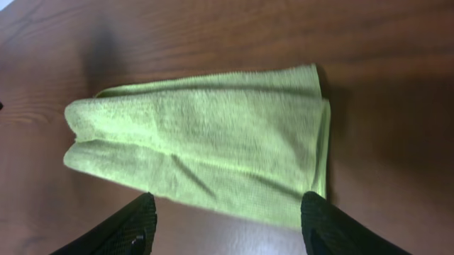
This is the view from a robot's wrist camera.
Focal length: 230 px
Left of the end effector or right of it, where's the lime-green cloth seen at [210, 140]? Answer: left
From the tips of the fingers, how far forward along the approach axis is the lime-green cloth (meters)? No need to be exact. Answer: 0.11
